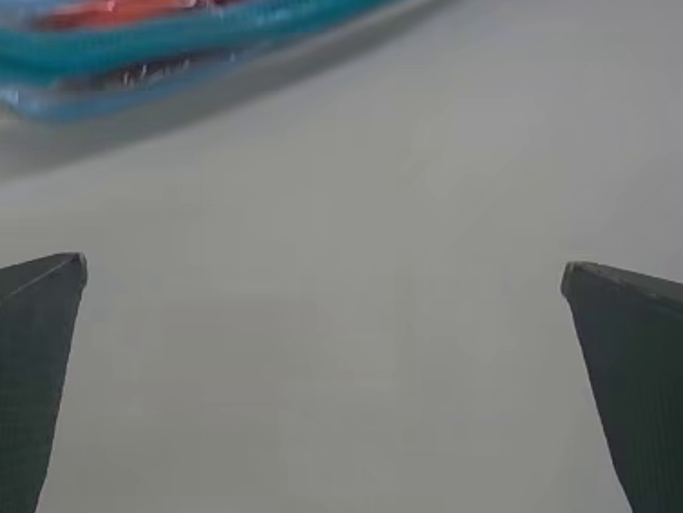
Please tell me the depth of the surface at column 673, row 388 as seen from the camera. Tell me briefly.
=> Around 7.9 cm.
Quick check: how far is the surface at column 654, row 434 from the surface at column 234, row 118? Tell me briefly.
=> Roughly 16.8 cm.
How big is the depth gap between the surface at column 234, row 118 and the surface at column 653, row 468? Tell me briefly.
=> It's 14.0 cm deeper.
